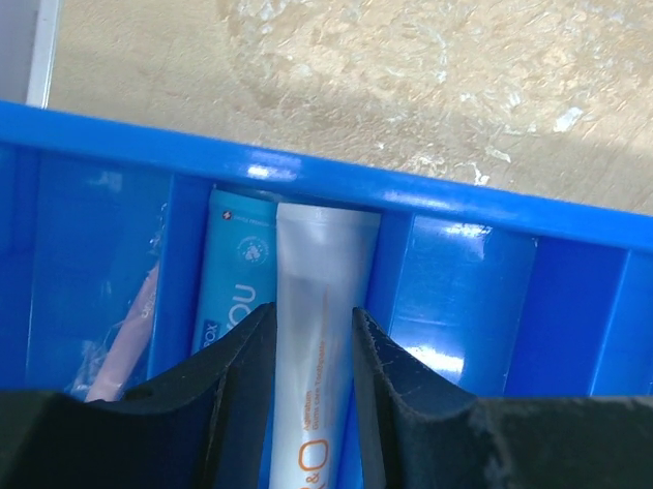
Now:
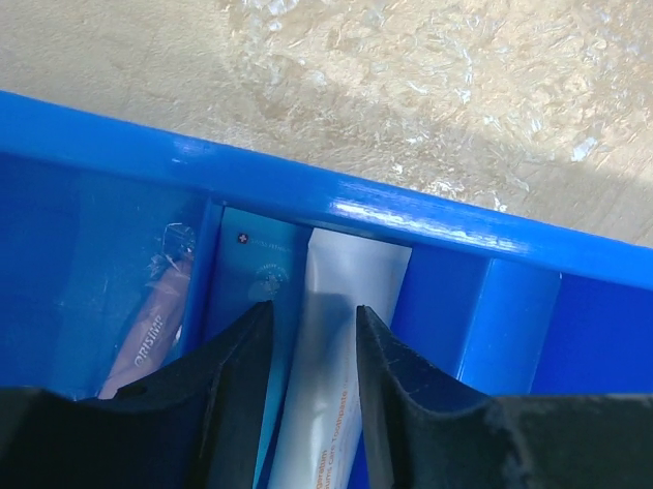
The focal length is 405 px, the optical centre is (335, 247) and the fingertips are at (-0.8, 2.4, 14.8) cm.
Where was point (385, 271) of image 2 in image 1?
[356, 238]
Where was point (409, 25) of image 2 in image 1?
[384, 17]
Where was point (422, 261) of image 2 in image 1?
[390, 222]
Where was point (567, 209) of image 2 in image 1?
[553, 178]
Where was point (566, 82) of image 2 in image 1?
[545, 56]
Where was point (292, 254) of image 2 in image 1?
[269, 227]
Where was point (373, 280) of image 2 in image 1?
[345, 247]
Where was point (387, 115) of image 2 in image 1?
[367, 98]
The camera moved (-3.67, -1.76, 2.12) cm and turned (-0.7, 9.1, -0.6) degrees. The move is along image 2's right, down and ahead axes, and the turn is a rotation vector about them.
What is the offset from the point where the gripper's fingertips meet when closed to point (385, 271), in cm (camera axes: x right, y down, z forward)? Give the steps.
Same point in image 1: (356, 238)
Lens distortion: small
With the camera's turn undone = (356, 238) rotated by (0.7, -9.1, 0.6) degrees = (292, 233)
Shift in x = 292 − 385 = -93 px
Pixels from centre = 292 − 335 = -43 px
Depth = (focal length × move right − pixels from centre × move ahead) / shift = (405 × (-3.67) − (-43) × 2.12) / (-93) = (-1486.35 − (-91.16)) / (-93) = -1395.19 / (-93) = 15.0 cm
Right of the camera = (x − centre x) × depth / focal length = (385 − 335) × 15.0 / 405 = 1.9 cm
Down from the camera = (y − centre y) × depth / focal length = (271 − 247) × 15.0 / 405 = 0.9 cm
Offset = (right, down, depth) − fingertips = (1.9, 0.9, 15.0) − (-0.8, 2.4, 14.8) = (2.7, -1.5, 0.2) cm
Would the fingertips close on that exact spot? maybe
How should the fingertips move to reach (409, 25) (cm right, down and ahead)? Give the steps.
Same point in image 1: (384, 17)
Lens distortion: small
With the camera's turn undone = (384, 17) rotated by (0.7, -9.1, 0.6) degrees = (322, 12)
Shift in x = 322 − 409 = -87 px
Pixels from centre = 322 − 335 = -13 px
Depth = (focal length × move right − pixels from centre × move ahead) / shift = (405 × (-3.67) − (-13) × 2.12) / (-87) = (-1486.35 − (-27.56)) / (-87) = -1458.79 / (-87) = 16.8 cm
Right of the camera = (x − centre x) × depth / focal length = (409 − 335) × 16.8 / 405 = 3.1 cm
Down from the camera = (y − centre y) × depth / focal length = (25 − 247) × 16.8 / 405 = -9.2 cm
Offset = (right, down, depth) − fingertips = (3.1, -9.2, 16.8) − (-0.8, 2.4, 14.8) = (3.9, -11.6, 2.0) cm
Would the fingertips close on that exact spot? no
